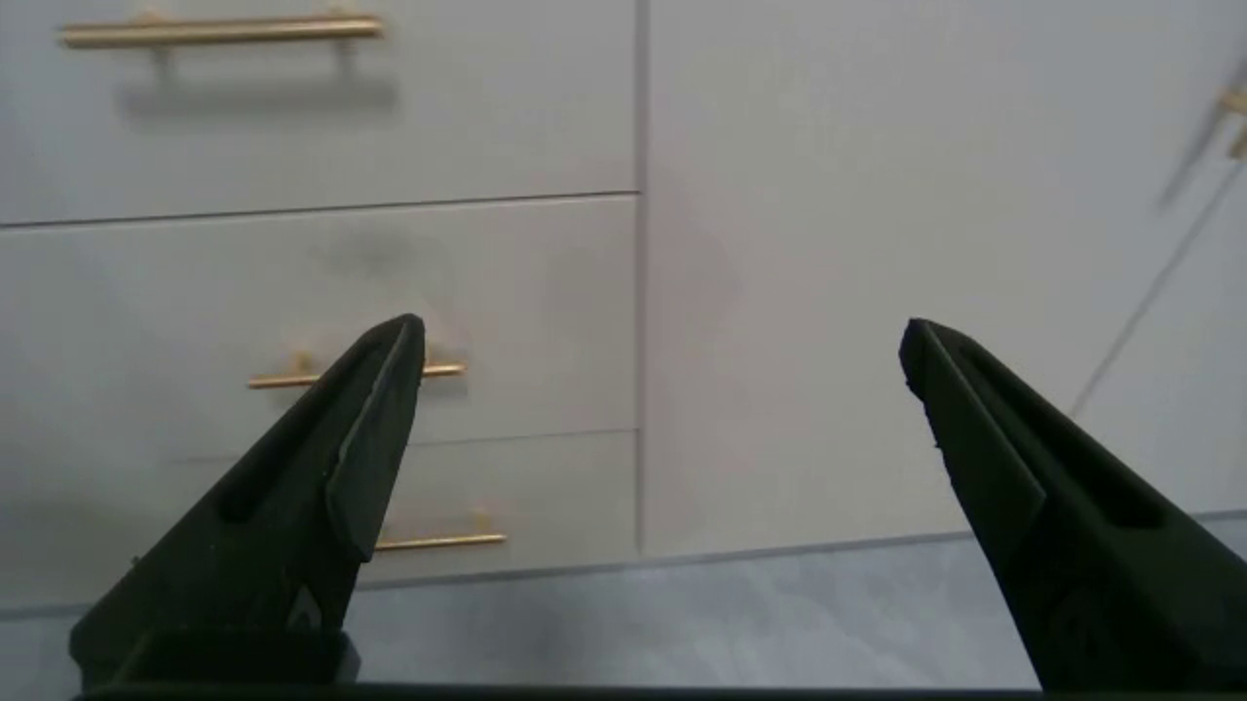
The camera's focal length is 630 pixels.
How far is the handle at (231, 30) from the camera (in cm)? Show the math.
Real span ≈ 14.2 cm
Edges: (59, 34), (382, 27)
Span in pixels = sqrt((382 - 59)^2 + (34 - 27)^2) = 323 px
Distance from the camera = focal length * real span / span in pixels = 630 * 14.2 / 323 = 27.7 cm
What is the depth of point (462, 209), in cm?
39.1
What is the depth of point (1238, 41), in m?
0.36
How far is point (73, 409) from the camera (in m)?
0.47
